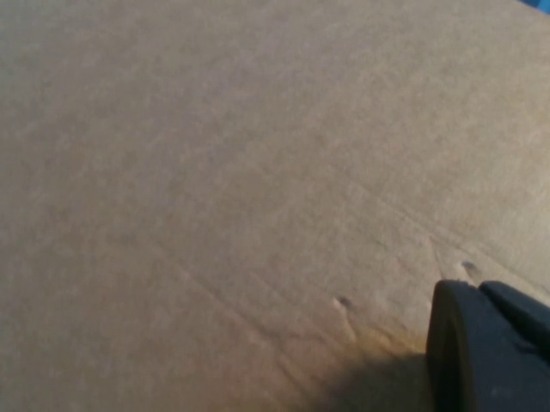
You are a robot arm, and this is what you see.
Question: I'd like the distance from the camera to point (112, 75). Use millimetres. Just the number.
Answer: 179

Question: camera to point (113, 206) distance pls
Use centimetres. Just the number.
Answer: 14.3

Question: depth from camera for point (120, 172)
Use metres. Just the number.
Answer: 0.151

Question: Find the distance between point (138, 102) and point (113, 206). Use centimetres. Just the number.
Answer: 4.4

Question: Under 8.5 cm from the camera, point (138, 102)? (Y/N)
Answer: N.

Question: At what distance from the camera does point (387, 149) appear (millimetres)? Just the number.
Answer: 168

